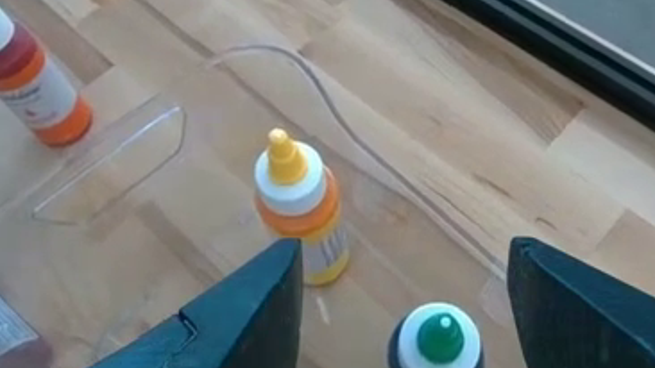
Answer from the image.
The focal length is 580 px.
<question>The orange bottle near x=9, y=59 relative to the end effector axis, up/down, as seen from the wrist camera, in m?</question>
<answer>0.007 up</answer>
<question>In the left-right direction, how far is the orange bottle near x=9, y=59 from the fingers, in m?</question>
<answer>0.189 left</answer>
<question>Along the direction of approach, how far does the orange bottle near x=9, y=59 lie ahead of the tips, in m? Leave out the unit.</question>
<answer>0.195</answer>
